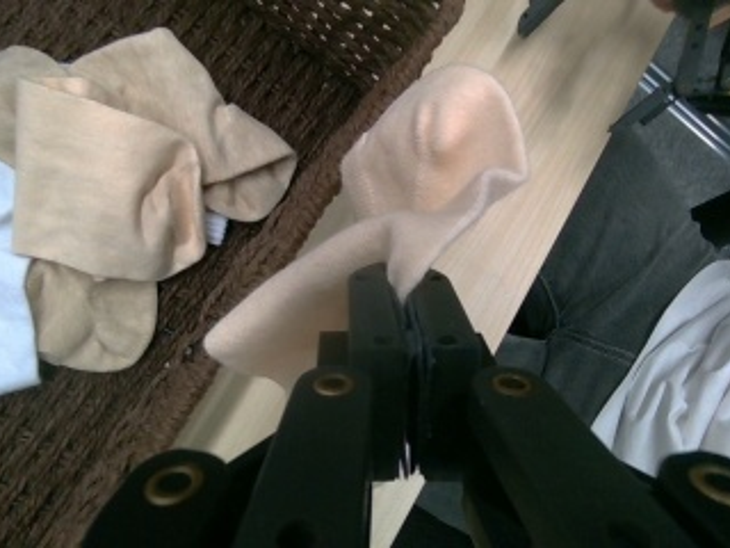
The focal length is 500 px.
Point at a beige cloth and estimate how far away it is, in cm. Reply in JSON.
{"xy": [126, 142], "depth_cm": 22.8}
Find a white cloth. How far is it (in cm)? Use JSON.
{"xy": [724, 389], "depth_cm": 36.0}
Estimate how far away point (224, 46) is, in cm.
29.4
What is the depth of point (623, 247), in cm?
45.0
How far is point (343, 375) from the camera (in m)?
0.07
